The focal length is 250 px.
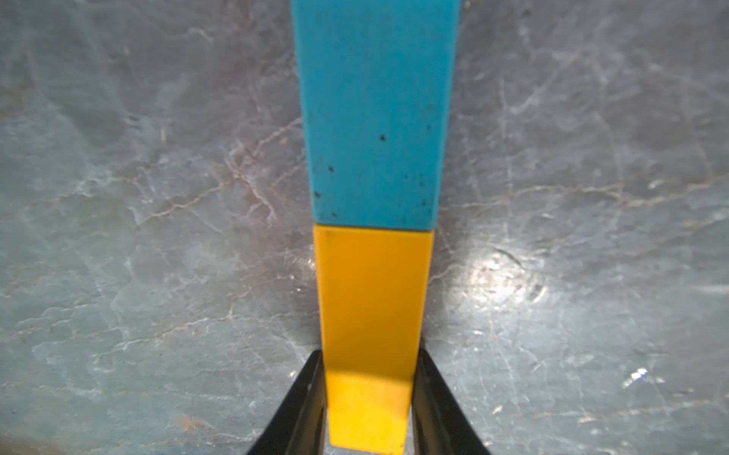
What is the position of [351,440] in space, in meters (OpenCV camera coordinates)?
(-0.006, 0.079, 0.097)

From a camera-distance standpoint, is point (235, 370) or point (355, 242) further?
point (235, 370)

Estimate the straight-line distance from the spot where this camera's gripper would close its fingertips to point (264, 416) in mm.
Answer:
71

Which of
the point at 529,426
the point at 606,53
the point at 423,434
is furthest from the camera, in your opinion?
the point at 529,426

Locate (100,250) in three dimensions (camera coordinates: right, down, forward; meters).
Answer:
(-0.098, 0.010, 0.093)

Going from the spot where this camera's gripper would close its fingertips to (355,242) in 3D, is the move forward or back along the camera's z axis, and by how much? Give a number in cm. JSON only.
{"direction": "back", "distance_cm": 3.3}

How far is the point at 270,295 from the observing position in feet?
0.304

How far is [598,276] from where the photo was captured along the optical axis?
0.075 m

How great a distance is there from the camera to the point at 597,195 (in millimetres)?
66

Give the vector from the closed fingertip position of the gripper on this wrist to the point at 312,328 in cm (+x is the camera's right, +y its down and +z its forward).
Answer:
(-2.1, -1.2, 0.2)

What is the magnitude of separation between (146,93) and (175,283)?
6.2 cm

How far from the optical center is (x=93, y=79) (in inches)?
2.70

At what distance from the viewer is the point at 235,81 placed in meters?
0.065

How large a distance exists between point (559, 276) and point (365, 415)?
7.8cm

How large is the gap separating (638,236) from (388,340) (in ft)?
0.241

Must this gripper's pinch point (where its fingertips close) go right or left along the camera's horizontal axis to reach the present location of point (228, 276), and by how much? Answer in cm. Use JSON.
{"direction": "left", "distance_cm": 5.0}

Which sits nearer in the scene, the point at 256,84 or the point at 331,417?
the point at 256,84

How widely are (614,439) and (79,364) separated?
9.59 inches

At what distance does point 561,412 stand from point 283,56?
14.9 cm

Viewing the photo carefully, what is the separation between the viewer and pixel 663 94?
5.5cm

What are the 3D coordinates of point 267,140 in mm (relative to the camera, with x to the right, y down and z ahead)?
(-27, -21, 70)

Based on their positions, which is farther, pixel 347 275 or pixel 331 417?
pixel 331 417

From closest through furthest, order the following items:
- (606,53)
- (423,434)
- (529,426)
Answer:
(606,53) → (423,434) → (529,426)

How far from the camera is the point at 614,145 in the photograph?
6.0cm

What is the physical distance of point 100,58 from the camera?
66 mm

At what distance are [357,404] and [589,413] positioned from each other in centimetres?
9.0

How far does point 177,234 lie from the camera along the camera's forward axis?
0.086 m
